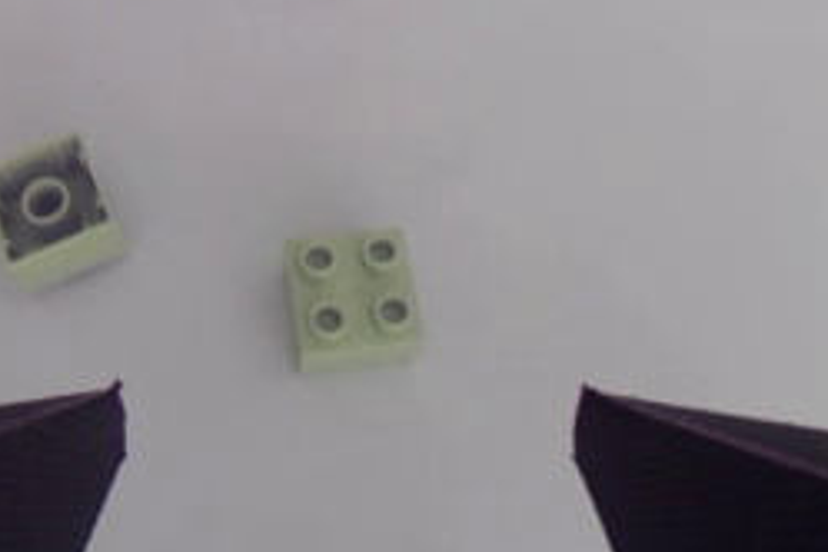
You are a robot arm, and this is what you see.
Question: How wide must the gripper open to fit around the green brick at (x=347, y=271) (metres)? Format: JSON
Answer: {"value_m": 0.030}

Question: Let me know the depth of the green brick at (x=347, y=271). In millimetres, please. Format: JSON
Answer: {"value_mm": 190}

